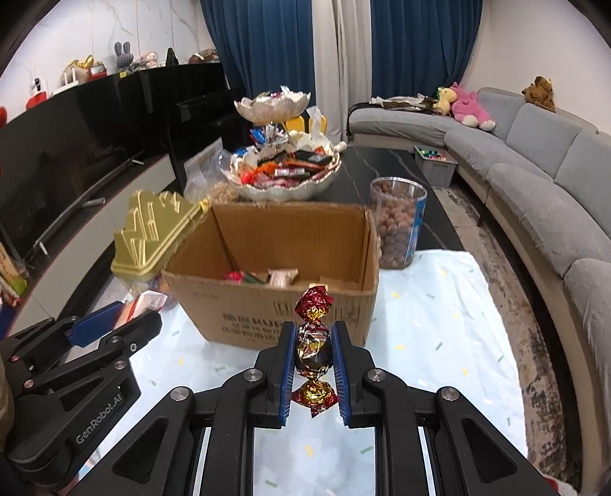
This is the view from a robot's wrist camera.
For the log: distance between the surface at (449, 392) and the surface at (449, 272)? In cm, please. 40.2 cm
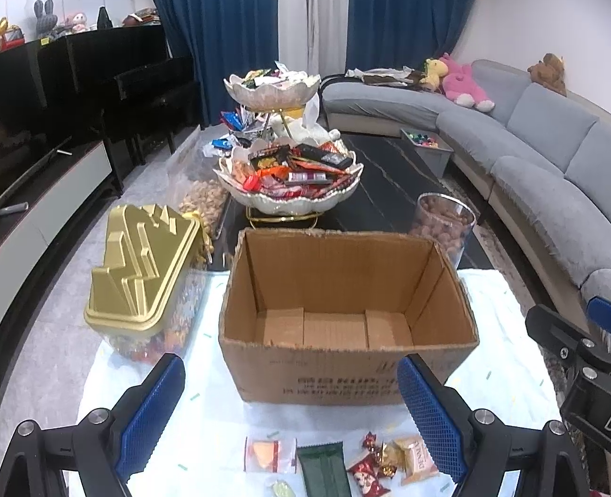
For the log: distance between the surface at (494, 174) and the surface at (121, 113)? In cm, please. 202.1 cm
